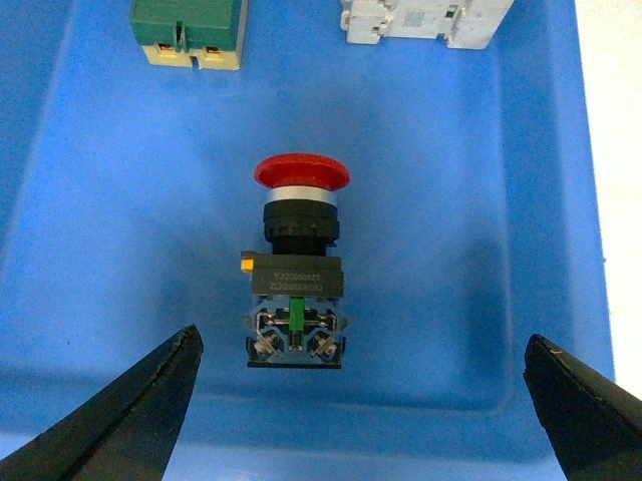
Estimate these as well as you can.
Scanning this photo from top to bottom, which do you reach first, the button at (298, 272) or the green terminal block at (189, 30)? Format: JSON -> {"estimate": "the green terminal block"}
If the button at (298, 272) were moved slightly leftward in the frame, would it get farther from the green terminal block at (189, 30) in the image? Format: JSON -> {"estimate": "no"}
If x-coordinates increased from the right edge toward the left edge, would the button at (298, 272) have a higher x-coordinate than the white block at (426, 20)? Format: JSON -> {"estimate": "yes"}
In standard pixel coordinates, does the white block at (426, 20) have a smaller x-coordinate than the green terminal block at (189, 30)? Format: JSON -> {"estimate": "no"}
